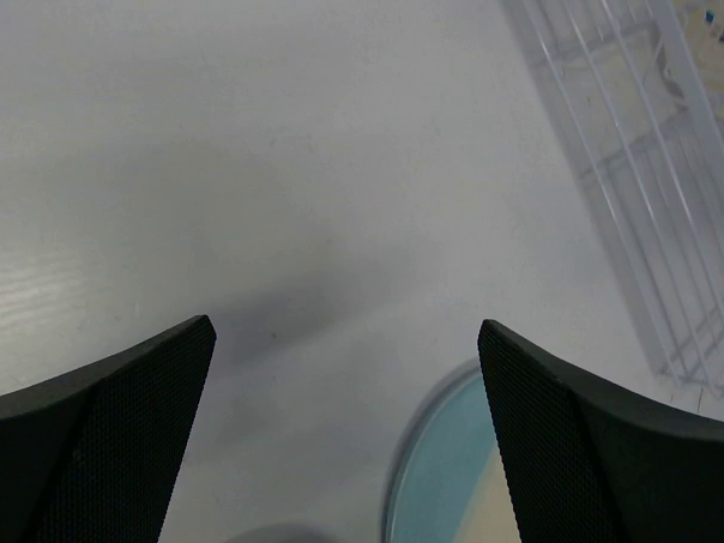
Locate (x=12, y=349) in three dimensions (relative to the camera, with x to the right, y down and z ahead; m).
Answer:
(-0.153, 0.034, 0.203)

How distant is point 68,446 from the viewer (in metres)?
0.08

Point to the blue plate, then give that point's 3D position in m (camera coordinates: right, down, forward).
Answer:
[459,490], at (0.064, 0.143, 0.305)

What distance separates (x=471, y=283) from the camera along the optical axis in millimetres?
326

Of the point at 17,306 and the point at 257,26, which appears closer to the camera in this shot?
the point at 17,306

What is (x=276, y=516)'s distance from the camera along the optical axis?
0.25m

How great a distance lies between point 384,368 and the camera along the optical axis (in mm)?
288

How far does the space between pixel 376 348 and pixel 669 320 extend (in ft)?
1.01

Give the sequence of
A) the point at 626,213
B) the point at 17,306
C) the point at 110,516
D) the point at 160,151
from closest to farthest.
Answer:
1. the point at 110,516
2. the point at 17,306
3. the point at 160,151
4. the point at 626,213

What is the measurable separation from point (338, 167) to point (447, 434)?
0.601ft

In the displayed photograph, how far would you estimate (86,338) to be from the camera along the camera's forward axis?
0.709ft

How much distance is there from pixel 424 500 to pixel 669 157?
0.39 metres

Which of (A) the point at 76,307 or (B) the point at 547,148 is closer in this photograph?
(A) the point at 76,307

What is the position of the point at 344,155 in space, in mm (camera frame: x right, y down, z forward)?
(-11, -71, 288)

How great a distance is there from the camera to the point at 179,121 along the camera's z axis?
244 mm

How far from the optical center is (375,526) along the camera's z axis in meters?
0.28

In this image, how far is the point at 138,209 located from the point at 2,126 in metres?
0.07

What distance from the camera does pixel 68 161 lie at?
219mm
